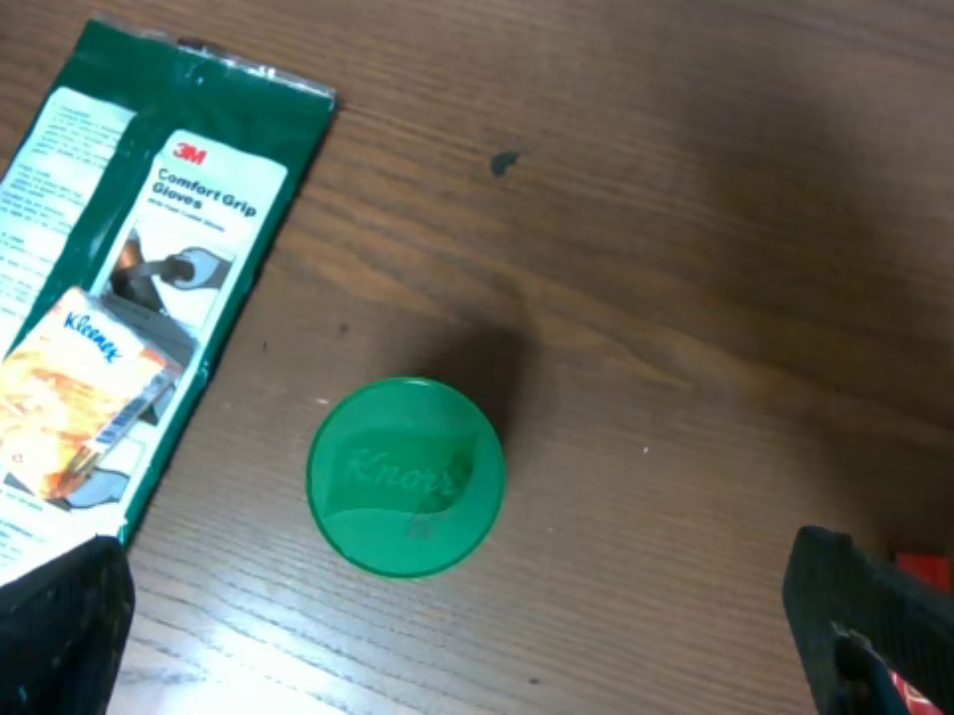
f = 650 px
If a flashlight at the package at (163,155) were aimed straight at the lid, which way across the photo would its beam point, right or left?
Right.

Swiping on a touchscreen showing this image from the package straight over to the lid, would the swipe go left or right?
Right.

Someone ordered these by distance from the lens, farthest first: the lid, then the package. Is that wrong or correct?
Wrong.

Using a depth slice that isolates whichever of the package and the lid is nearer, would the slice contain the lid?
Yes.

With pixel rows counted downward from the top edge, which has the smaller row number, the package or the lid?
The package.

